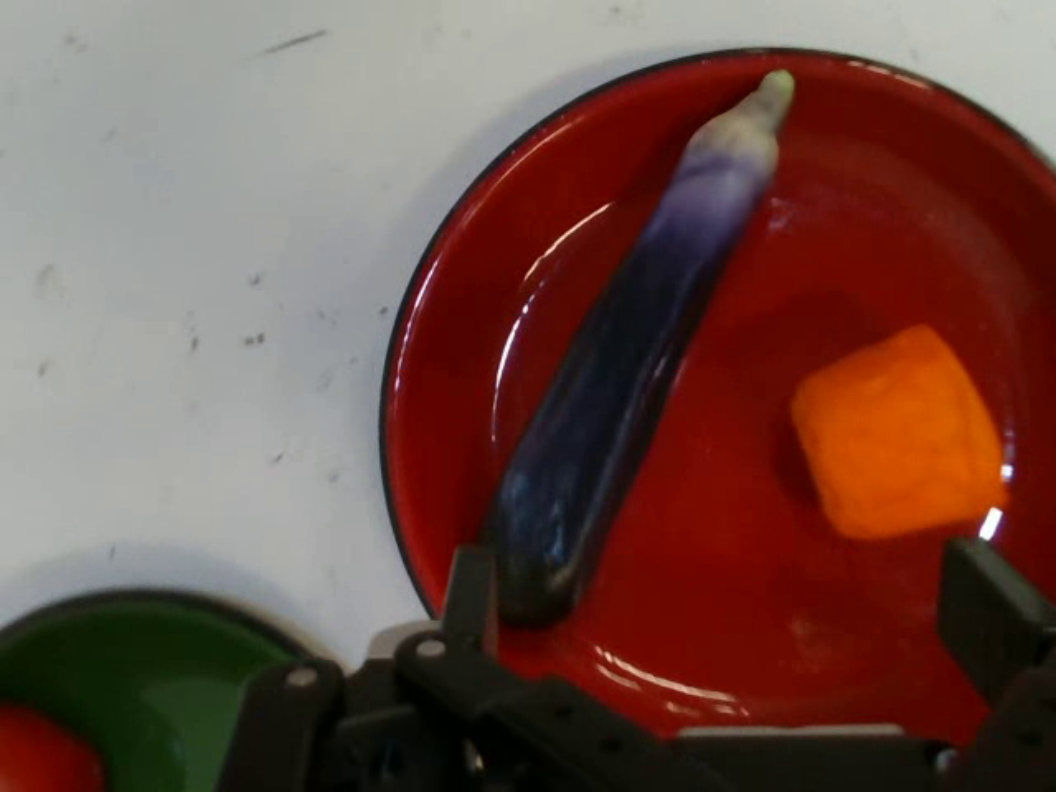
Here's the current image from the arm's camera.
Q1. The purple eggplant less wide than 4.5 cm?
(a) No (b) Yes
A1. b

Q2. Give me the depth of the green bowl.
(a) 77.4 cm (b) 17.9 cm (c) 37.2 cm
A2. c

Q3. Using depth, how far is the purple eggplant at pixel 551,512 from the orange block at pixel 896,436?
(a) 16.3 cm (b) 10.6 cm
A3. b

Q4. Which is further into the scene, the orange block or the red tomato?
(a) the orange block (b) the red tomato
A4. b

